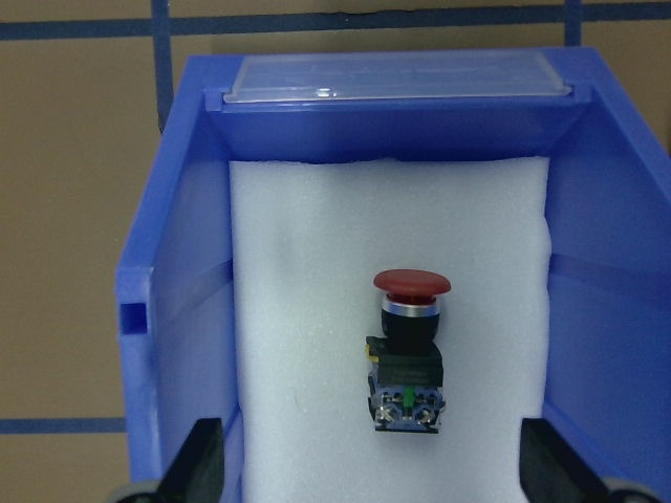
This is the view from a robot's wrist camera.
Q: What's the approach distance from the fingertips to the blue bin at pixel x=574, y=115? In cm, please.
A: 8.2 cm more.
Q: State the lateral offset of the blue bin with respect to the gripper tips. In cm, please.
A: Close to 9.8 cm right.
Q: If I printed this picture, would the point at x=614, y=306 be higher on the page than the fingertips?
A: Yes.
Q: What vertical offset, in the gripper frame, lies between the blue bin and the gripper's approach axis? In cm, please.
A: Around 11.4 cm up, I think.
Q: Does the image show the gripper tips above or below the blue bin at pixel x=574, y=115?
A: In the image, the gripper tips are below the blue bin at pixel x=574, y=115.
